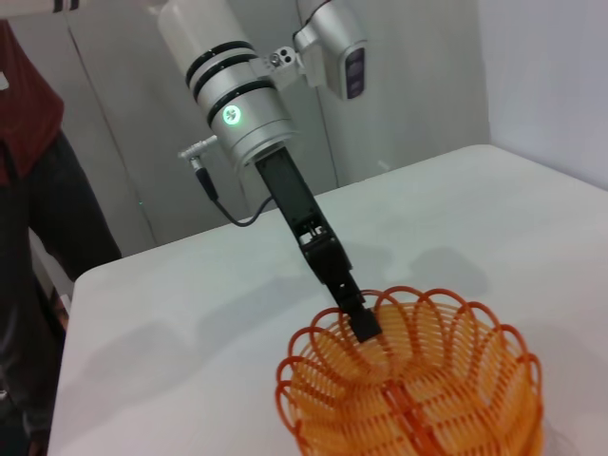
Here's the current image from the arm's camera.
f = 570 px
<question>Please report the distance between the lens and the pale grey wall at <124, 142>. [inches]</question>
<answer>66.9 inches</answer>
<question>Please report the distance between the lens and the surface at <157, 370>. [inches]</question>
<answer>20.4 inches</answer>
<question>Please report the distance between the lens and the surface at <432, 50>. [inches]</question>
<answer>41.7 inches</answer>
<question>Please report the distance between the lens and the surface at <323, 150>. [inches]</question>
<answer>70.2 inches</answer>
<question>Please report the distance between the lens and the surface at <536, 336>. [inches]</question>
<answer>17.7 inches</answer>
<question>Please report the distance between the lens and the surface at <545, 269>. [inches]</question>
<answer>20.5 inches</answer>
